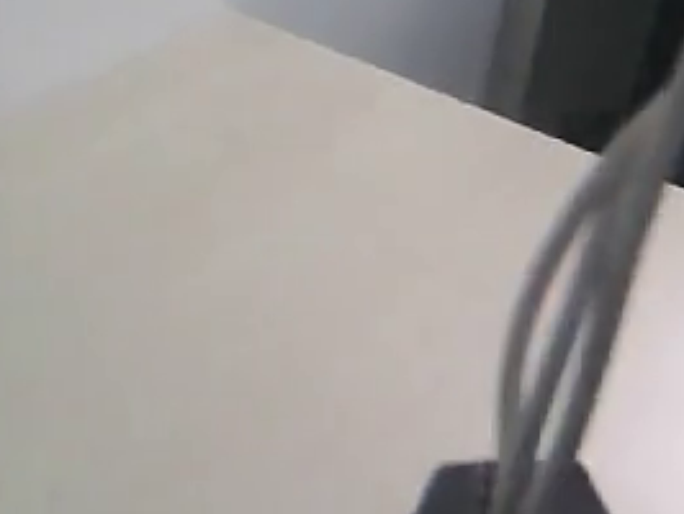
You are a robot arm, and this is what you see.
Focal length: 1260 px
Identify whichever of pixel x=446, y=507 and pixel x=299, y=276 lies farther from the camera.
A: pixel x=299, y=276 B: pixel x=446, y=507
A
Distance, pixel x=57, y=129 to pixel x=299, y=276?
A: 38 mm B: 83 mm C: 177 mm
C
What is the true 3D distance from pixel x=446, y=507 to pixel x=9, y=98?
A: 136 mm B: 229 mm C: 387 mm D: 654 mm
D
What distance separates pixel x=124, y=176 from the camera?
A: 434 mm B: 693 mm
B
